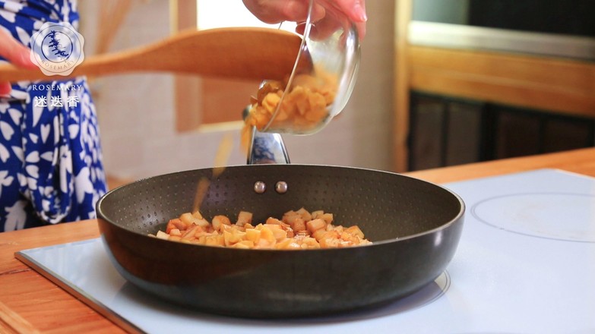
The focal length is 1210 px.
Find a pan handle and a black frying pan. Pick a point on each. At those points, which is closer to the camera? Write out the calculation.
Pan handle: pixel (266, 148), depth ≈ 108.8 cm
Black frying pan: pixel (286, 274), depth ≈ 81.0 cm
Compare the depths: 81.0 < 108.8
Closer to the camera: black frying pan
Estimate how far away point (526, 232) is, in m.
1.023
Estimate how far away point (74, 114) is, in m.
1.208
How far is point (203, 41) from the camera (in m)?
0.942
